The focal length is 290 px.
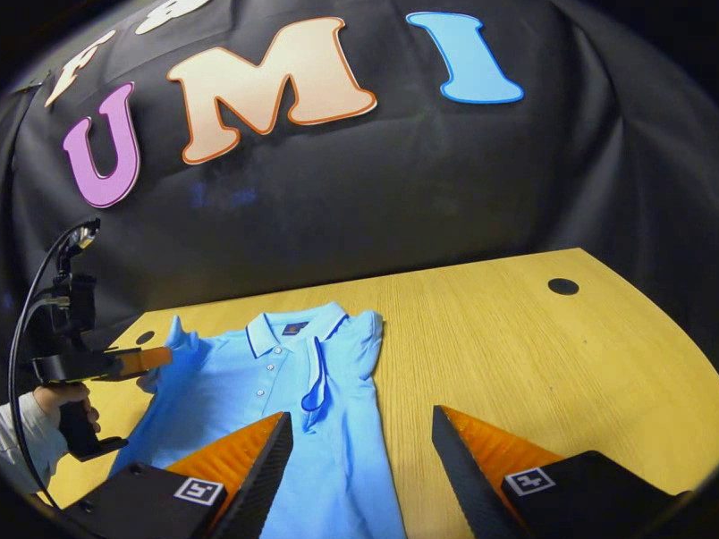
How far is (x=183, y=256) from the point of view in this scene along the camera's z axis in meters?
0.517

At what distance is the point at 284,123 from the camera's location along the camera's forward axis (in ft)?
1.341

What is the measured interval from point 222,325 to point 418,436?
0.417 metres

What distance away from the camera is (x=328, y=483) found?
0.182 m

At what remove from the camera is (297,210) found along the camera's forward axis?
483 mm

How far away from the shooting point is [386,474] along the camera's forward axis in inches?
7.08

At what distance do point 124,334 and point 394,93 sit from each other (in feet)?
2.773

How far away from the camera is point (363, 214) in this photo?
1.600 feet

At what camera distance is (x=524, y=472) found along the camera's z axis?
0.059m

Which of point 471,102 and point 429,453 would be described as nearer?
point 429,453

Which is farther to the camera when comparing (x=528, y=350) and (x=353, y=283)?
(x=353, y=283)

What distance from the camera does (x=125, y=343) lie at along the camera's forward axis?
19.04 inches

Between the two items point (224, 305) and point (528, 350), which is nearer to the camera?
point (528, 350)

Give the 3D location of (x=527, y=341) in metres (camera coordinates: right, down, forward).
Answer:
(0.210, 0.097, 0.302)

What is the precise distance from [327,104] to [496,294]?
442 mm

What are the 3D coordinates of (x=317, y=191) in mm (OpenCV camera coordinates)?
(-72, -151, 467)

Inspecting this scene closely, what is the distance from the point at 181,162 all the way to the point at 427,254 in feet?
1.667

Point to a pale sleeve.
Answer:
(5, 438)
